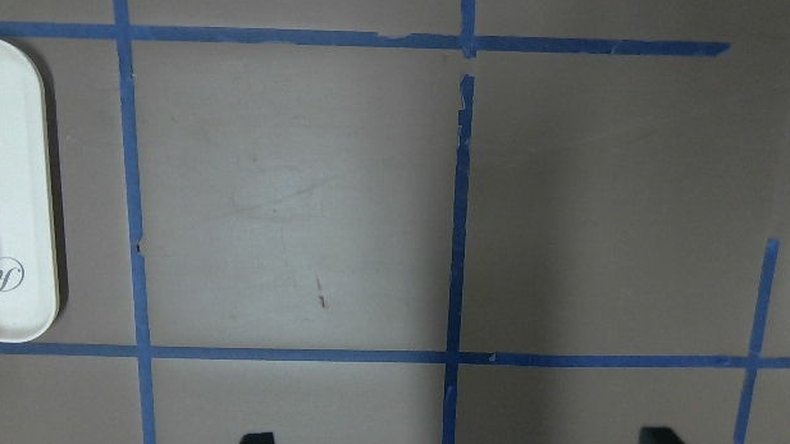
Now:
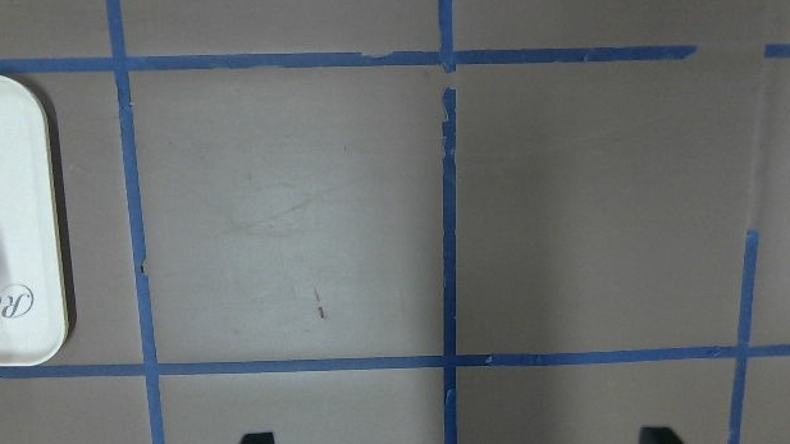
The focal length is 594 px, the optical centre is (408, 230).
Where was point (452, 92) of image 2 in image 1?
[470, 80]
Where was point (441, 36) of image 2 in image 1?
[462, 19]
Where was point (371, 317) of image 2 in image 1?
[374, 309]
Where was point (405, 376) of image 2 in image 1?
[405, 371]
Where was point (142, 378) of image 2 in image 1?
[134, 359]
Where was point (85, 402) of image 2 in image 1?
[74, 381]
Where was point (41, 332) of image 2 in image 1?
[31, 308]
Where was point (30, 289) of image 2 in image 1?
[20, 264]
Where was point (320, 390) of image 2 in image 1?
[318, 381]
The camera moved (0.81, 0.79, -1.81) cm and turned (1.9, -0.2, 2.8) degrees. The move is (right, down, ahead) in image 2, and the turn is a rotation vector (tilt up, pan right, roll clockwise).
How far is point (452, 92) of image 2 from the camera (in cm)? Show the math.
Match in image 1: (470, 80)
Lens distortion: small
Without the rotation = (470, 80) rotated by (-1.9, 0.2, -2.8) degrees = (465, 98)
Shift in x = 465 - 452 = 13 px
Pixels from centre = 465 - 408 = 57 px
Depth = (focal length · move right - pixels from centre · move ahead) / shift = (594 · 0.81 - 57 · (-1.81)) / 13 = (481.14 - (-103.17)) / 13 = 584.31 / 13 = 44.9 cm
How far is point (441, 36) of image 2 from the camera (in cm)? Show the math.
Match in image 1: (462, 19)
Lens distortion: small
Without the rotation = (462, 19) rotated by (-1.9, 0.2, -2.8) degrees = (454, 38)
Shift in x = 454 - 441 = 13 px
Pixels from centre = 454 - 408 = 46 px
Depth = (focal length · move right - pixels from centre · move ahead) / shift = (594 · 0.81 - 46 · (-1.81)) / 13 = (481.14 - (-83.26)) / 13 = 564.4 / 13 = 43.4 cm
